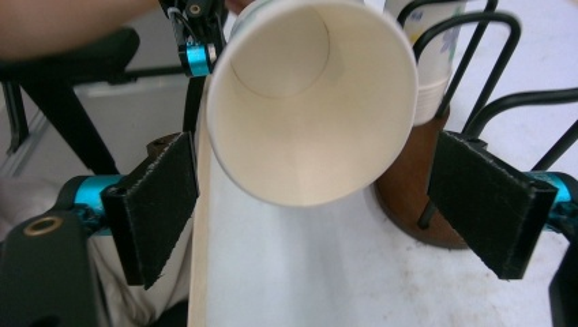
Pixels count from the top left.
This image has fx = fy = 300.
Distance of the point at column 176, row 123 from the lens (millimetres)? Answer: Depth: 1355 millimetres.
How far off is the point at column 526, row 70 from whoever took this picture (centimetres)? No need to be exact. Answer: I'd say 33 centimetres.
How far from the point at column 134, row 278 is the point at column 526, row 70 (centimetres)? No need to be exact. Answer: Just about 43 centimetres.
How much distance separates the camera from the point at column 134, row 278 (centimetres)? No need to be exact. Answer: Around 7 centimetres.
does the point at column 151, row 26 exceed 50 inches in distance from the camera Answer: yes
